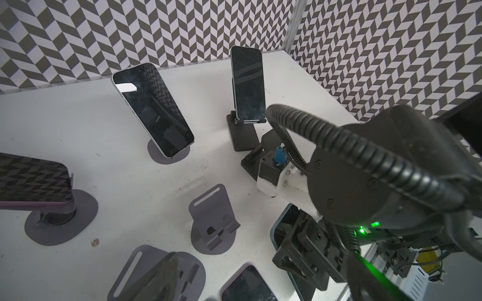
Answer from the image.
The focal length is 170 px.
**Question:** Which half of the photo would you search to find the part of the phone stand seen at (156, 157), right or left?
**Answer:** left

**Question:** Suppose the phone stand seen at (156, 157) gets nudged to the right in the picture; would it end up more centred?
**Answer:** yes

